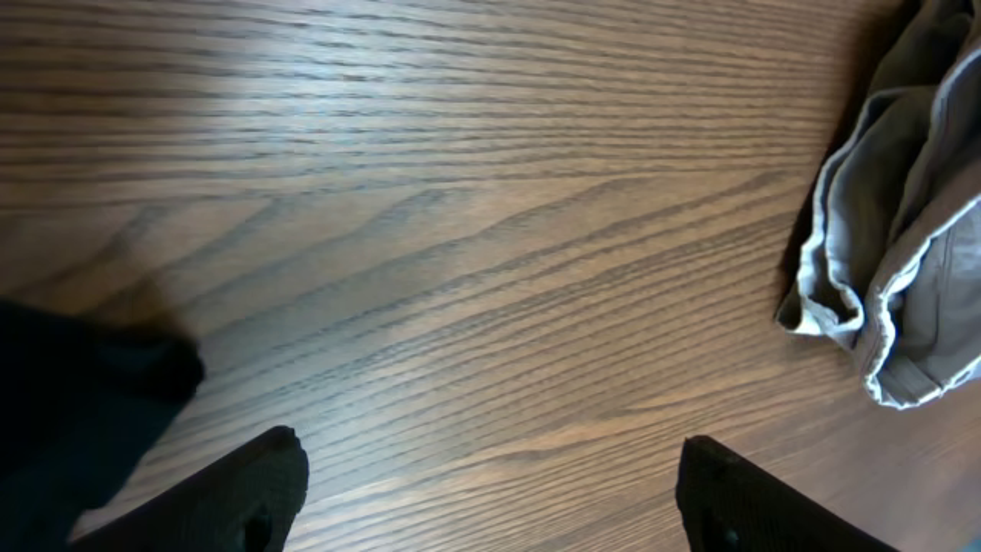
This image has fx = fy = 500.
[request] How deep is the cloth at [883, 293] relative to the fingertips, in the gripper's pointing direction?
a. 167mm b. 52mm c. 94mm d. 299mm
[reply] a.
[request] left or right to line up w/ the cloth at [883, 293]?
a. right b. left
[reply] a.
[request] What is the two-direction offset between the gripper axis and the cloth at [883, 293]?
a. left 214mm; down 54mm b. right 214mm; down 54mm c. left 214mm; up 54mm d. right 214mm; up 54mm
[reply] b.
